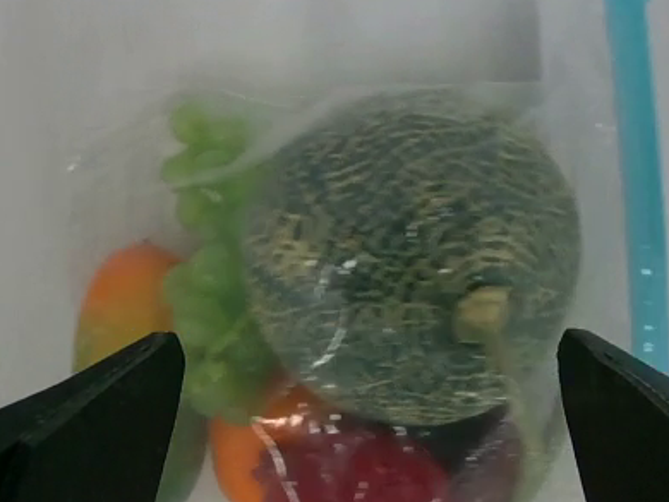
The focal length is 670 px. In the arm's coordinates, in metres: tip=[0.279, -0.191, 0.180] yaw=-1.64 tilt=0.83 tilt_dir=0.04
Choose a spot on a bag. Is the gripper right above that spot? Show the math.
Bag: at (367, 261)
Going straight down, the gripper lands at: (393, 316)
Error right in the picture: about -0.008 m
Error up in the picture: about 0.017 m
Picture right, in the arm's axes = (cos(yaw), sin(yaw)) = (cos(-1.64), sin(-1.64)) = (-0.069, -0.998)
Picture up, in the arm's axes = (-sin(yaw), cos(yaw)) = (0.998, -0.069)
Move = error right * picture right + error up * picture up = -0.008 * (-0.069, -0.998) + 0.017 * (0.998, -0.069) = (0.018, 0.007) m
New position = tip + move = (0.279, -0.191) + (0.018, 0.007) = (0.297, -0.184) m
Distance to move = sqrt(0.018^2 + 0.007^2) = 0.019 m
Lined up (within 0.02 m)? 0.019 < 0.02, so yes
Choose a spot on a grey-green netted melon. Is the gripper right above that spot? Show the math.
Grey-green netted melon: at (414, 223)
Going straight down, the gripper lands at: (393, 316)
Error right in the picture: about 0.006 m
Error up in the picture: about 0.028 m
Picture right, in the arm's axes = (cos(yaw), sin(yaw)) = (cos(-1.64), sin(-1.64)) = (-0.069, -0.998)
Picture up, in the arm's axes = (-sin(yaw), cos(yaw)) = (0.998, -0.069)
Move = error right * picture right + error up * picture up = 0.006 * (-0.069, -0.998) + 0.028 * (0.998, -0.069) = (0.028, -0.008) m
New position = tip + move = (0.279, -0.191) + (0.028, -0.008) = (0.307, -0.199) m
Distance to move = sqrt(0.028^2 + (-0.008)^2) = 0.029 m
Lined up (within 0.02 m)? 0.029 >= 0.02, so no
